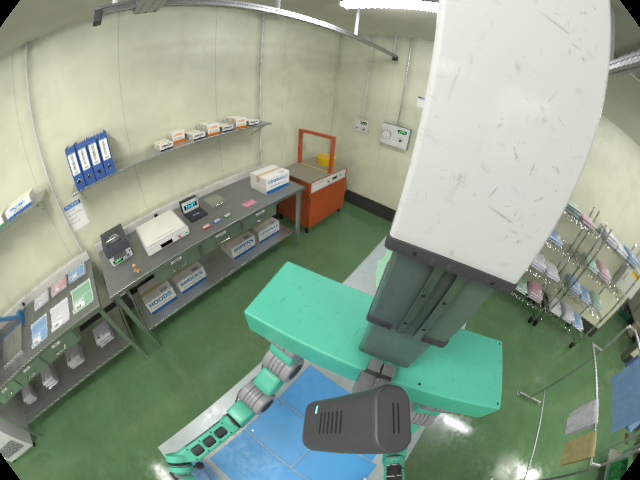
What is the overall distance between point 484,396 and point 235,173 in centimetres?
271.6

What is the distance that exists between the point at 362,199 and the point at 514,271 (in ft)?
12.002

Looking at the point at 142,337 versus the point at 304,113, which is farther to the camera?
the point at 304,113

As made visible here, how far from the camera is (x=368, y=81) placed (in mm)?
2643

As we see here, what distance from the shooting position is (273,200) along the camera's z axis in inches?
85.30

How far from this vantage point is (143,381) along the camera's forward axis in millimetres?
1371

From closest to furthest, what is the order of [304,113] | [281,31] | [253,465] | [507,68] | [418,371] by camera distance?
[507,68], [418,371], [253,465], [281,31], [304,113]

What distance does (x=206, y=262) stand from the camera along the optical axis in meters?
2.334

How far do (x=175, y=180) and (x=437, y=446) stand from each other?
131.02 inches

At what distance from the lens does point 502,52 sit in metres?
0.084

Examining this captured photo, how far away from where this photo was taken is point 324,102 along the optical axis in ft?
9.851

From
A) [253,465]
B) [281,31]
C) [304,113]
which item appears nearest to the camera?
[253,465]

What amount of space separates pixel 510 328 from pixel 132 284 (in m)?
3.878

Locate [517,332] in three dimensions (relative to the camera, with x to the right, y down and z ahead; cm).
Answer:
(248.6, 116.4, 199.6)

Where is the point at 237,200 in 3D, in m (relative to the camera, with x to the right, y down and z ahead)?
(-0.801, -0.383, 2.129)

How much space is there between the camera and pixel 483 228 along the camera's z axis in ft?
0.541

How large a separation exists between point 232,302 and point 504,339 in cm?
313.9

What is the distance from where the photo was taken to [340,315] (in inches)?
18.28

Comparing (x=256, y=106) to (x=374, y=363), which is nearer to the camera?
(x=374, y=363)

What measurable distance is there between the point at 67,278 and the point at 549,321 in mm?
5700

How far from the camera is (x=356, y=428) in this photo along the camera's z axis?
0.598ft

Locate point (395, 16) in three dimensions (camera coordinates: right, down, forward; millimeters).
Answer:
(699, -2068, 1344)
